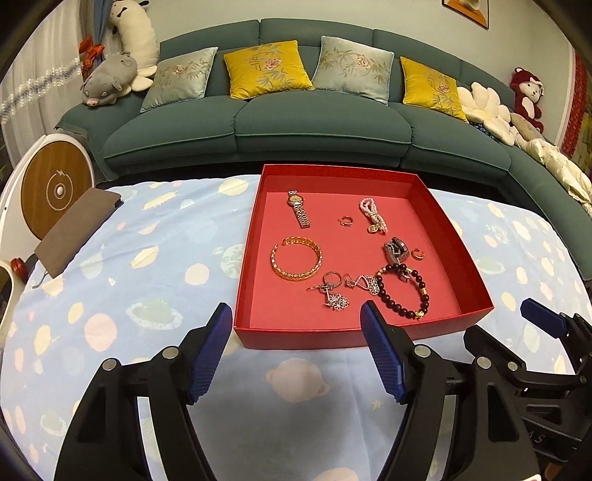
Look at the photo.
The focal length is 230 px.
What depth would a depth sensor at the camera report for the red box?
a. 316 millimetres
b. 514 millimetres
a. 316 millimetres
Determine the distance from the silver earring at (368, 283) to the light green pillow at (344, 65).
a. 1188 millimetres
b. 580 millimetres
a. 1188 millimetres
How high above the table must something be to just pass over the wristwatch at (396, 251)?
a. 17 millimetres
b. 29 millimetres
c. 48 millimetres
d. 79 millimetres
a. 17 millimetres
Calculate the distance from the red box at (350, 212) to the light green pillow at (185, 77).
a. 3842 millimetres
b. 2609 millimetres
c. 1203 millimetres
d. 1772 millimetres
c. 1203 millimetres
